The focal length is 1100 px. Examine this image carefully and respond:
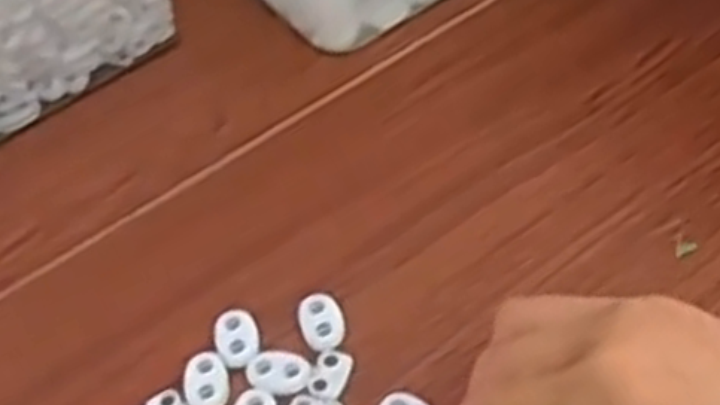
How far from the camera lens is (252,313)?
15.89 inches

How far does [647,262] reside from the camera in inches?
16.09

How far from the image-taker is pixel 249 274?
1.365 ft

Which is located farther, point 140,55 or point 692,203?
point 140,55

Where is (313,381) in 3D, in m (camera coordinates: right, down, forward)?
(-0.016, 0.063, 0.387)

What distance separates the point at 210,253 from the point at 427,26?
146mm

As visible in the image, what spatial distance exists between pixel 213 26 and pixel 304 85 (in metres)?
0.060

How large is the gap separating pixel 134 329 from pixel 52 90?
0.419 feet

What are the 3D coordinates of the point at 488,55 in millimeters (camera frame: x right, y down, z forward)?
(55, -63, 474)

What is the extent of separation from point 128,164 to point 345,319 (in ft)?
0.404

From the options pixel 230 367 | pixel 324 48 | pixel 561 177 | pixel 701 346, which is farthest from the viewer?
pixel 324 48

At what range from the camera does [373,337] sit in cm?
39.7

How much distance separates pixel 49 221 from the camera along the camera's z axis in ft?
1.461

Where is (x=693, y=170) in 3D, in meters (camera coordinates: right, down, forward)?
(0.132, -0.013, 0.433)

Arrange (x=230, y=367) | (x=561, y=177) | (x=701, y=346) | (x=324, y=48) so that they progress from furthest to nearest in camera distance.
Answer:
(x=324, y=48), (x=561, y=177), (x=230, y=367), (x=701, y=346)

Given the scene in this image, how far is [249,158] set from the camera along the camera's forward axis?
0.450m

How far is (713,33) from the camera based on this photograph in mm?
472

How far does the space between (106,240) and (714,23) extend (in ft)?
0.897

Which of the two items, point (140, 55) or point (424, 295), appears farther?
point (140, 55)

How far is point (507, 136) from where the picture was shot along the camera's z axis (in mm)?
448

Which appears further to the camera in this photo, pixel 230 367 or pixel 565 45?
pixel 565 45

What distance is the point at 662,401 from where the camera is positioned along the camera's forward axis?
0.273 meters

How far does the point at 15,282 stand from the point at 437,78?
0.190 metres
